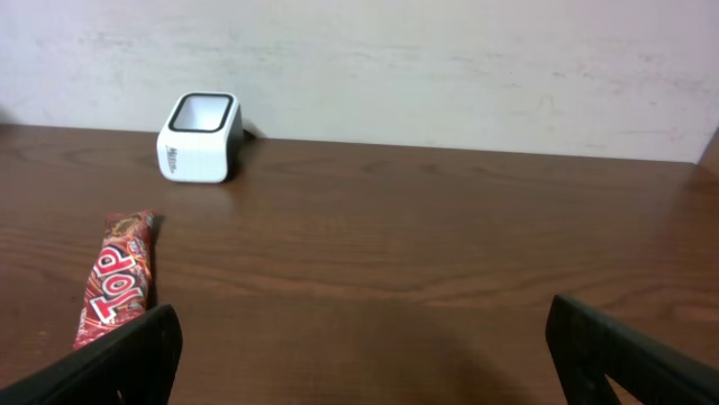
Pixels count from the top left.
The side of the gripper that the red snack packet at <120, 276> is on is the left.
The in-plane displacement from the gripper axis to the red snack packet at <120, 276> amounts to 7.8in to the left and 4.4in down.
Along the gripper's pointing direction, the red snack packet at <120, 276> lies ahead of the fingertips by 6.9in.
